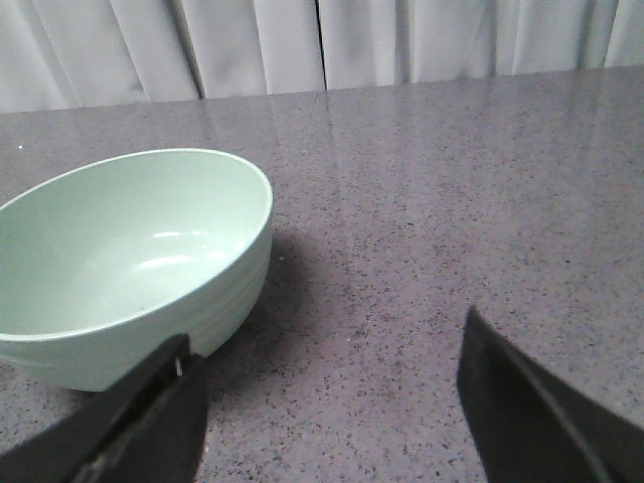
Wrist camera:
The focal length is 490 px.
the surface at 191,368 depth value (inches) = 4.2
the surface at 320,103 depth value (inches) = 27.8
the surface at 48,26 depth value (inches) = 28.6
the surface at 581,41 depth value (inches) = 26.4
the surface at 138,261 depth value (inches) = 15.8
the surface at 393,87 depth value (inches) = 28.3
